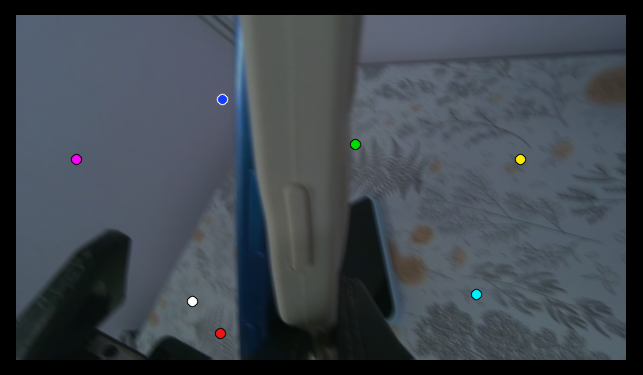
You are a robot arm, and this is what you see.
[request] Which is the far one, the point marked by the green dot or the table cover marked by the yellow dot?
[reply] As for the point marked by the green dot and the table cover marked by the yellow dot, the farther away is the point marked by the green dot.
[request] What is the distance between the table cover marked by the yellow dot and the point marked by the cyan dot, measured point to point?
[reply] Measured in 3D, the distance from the table cover marked by the yellow dot to the point marked by the cyan dot is 13.4 centimeters.
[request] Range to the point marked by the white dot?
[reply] Relative to the camera, the point marked by the white dot sits at a depth of 58.8 centimeters.
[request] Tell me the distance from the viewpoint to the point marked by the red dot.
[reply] The point marked by the red dot sits 49.2 centimeters from the camera.
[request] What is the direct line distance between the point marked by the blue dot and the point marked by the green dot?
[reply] The actual distance between the point marked by the blue dot and the point marked by the green dot is close to 40.2 centimeters.
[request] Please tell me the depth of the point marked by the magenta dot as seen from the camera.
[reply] The camera sees the point marked by the magenta dot at a depth of 57.9 centimeters.
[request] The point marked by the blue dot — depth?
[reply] From the viewpoint of this photo, the point marked by the blue dot is 70.8 centimeters away.
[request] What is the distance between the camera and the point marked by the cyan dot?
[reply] The point marked by the cyan dot has a depth from the camera of 27.2 centimeters.
